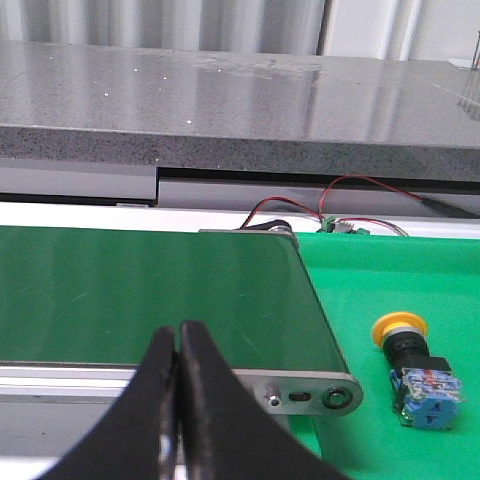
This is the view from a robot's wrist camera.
**Which of these is nearer to the robot's fingertips: the green conveyor belt at 69,290 or the button at 415,369?**
the green conveyor belt

**If the gripper moves 31 inches in the direction it points, is it still short of the green tray at 418,275, or not? True or false?**
false

**left or right to line up w/ the green tray at 418,275?**
right

